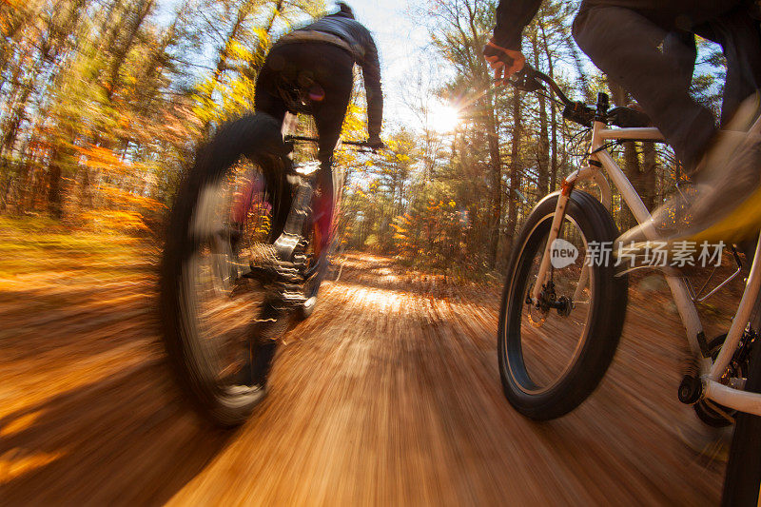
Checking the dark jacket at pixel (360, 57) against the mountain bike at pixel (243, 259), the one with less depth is the mountain bike.
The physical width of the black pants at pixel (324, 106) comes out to thirty-four centimetres.
